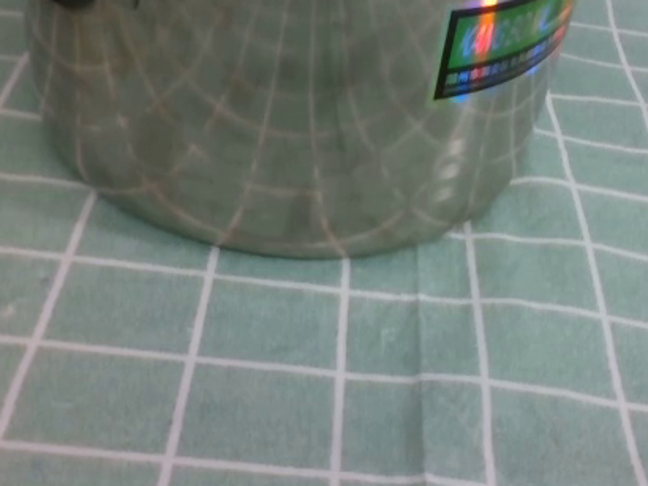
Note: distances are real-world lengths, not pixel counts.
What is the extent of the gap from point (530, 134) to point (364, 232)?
0.310 feet

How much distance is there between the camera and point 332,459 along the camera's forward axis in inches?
10.96

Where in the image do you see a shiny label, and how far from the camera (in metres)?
(506, 35), 0.309 metres

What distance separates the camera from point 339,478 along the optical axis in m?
0.27

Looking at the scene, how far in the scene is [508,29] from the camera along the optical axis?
1.008ft

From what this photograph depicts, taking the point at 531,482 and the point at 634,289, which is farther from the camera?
the point at 634,289

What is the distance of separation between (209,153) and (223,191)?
0.048 feet

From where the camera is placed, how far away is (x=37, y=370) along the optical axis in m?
0.29

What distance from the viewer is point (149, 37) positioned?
0.971ft

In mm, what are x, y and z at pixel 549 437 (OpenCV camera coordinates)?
(70, 61, 294)

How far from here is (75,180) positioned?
13.93 inches

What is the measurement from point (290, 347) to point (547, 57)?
0.467 ft

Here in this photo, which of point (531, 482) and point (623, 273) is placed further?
point (623, 273)

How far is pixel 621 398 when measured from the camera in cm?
31.0

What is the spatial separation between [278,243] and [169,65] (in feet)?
0.24

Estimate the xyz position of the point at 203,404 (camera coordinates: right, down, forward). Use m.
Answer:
(-0.036, 0.048, 0.287)

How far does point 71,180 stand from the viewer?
354 mm
